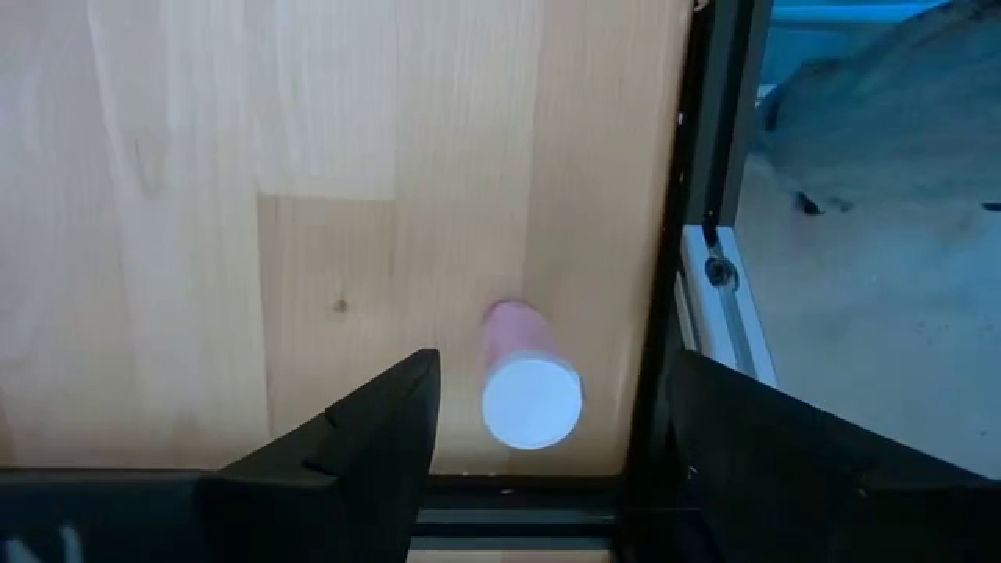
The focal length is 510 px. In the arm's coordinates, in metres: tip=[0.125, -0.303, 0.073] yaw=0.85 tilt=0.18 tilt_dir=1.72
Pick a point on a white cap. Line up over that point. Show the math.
White cap: at (534, 398)
Going straight down, the gripper lands at: (528, 331)
Error right in the picture ≈ 0.000 m
Error up in the picture ≈ -0.015 m
Picture right, in the arm's axes = (cos(yaw), sin(yaw)) = (cos(0.85), sin(0.85)) = (0.660, 0.751)
Picture up, in the arm's axes = (-sin(yaw), cos(yaw)) = (-0.751, 0.660)
Move = error right × picture right + error up × picture up = 0.000 × (0.660, 0.751) + (-0.015) × (-0.751, 0.660) = (0.011, -0.010) m
New position = tip + move = (0.125, -0.303) + (0.011, -0.010) = (0.136, -0.313) m
Length of the move = √(0.011² + (-0.010)²) = 0.015 m
Already lined up (within 0.02 m)? 0.015 < 0.02, so yes
